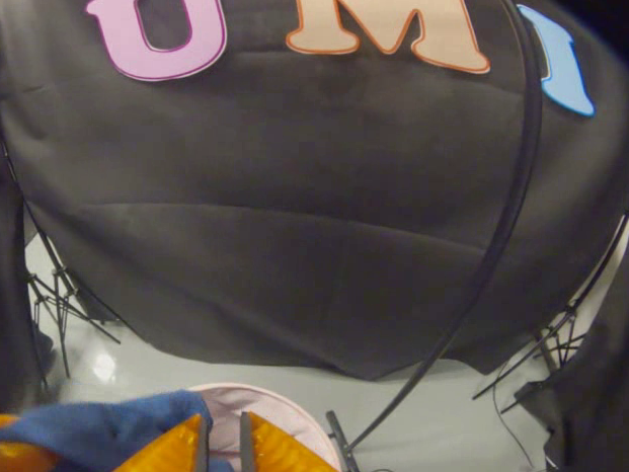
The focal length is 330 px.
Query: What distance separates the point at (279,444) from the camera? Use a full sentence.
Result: The distance between the camera and the point at (279,444) comes out to 3.8 inches.
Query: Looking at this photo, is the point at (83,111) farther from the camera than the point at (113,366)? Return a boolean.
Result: False
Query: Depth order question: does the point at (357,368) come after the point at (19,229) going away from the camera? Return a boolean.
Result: True
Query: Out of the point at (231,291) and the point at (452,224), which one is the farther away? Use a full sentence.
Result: In this photo, of the point at (231,291) and the point at (452,224), the more distant one is the point at (231,291).
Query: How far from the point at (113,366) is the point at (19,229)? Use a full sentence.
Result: The 3D distance between the point at (19,229) and the point at (113,366) comes to 26.1 inches.
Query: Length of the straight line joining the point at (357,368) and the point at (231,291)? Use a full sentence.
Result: A straight line from the point at (357,368) to the point at (231,291) would be 18.9 inches long.
